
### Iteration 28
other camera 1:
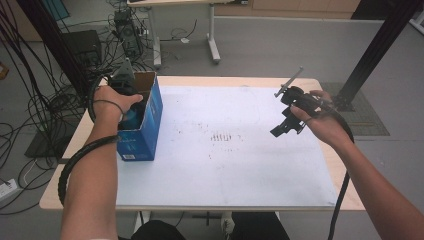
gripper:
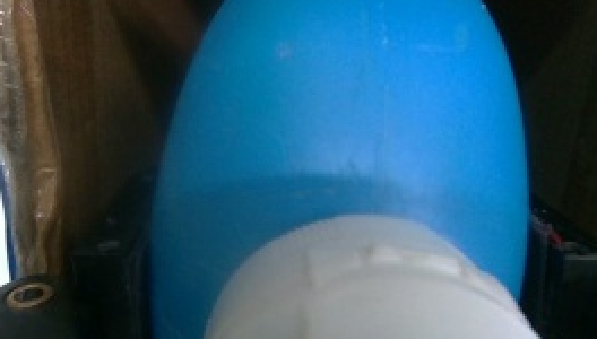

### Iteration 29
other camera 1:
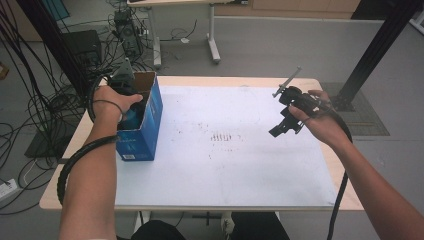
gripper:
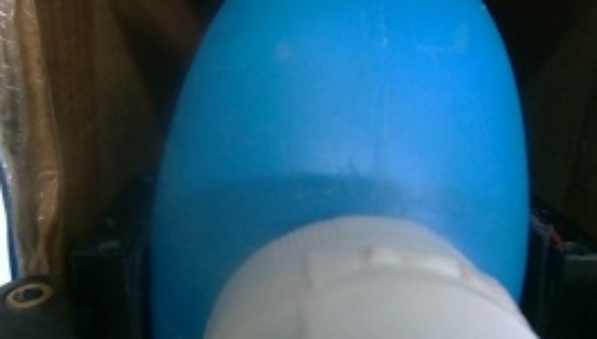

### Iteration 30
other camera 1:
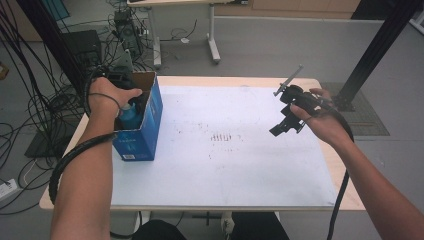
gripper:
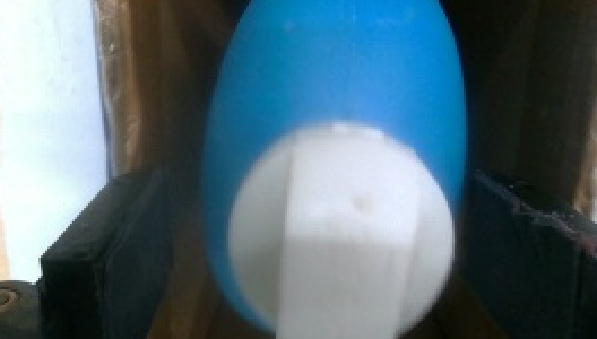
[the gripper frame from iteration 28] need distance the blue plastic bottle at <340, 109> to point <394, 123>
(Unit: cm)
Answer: 0.8 centimetres
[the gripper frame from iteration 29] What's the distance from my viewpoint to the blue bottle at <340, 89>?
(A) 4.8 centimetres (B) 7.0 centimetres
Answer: B
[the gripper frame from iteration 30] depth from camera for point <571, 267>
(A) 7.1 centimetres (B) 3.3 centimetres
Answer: A
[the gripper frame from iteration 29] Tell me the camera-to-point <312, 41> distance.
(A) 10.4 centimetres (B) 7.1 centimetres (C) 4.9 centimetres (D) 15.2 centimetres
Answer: B
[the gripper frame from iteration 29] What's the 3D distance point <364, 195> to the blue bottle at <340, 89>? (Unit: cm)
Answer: 1.5 centimetres
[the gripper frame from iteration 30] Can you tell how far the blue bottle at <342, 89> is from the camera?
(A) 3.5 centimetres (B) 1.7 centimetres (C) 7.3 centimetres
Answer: C
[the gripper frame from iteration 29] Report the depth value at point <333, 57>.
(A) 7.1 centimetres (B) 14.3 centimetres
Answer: A
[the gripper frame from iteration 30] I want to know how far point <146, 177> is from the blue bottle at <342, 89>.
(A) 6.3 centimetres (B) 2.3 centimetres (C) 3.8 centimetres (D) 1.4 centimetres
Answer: C
